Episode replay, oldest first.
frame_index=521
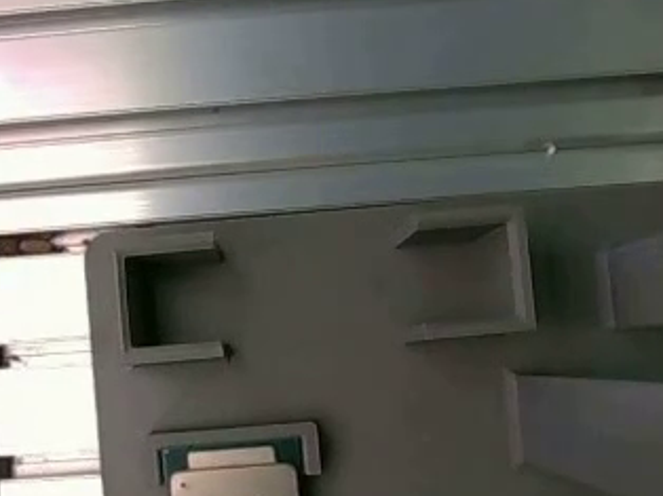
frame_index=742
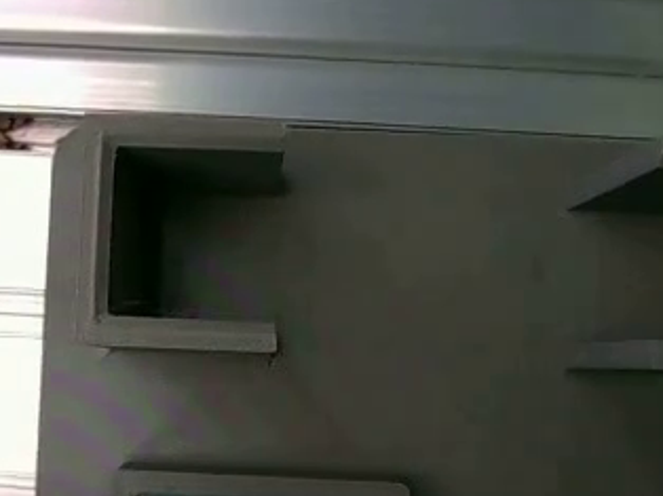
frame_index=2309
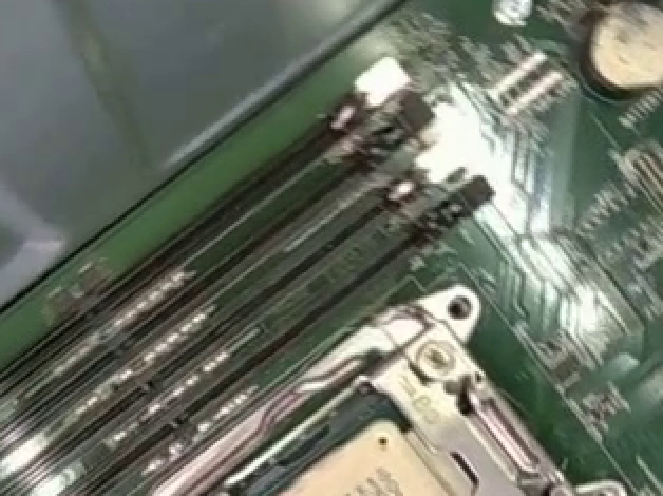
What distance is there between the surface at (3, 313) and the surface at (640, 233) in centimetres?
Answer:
15.0 centimeters
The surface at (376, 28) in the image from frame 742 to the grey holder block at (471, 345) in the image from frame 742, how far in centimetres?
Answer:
7.1 centimeters
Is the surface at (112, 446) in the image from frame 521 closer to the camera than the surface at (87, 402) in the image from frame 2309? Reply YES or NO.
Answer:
NO
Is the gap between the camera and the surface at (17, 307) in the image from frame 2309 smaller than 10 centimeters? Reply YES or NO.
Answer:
NO
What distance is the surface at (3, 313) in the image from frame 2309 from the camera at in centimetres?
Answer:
18.5 centimeters
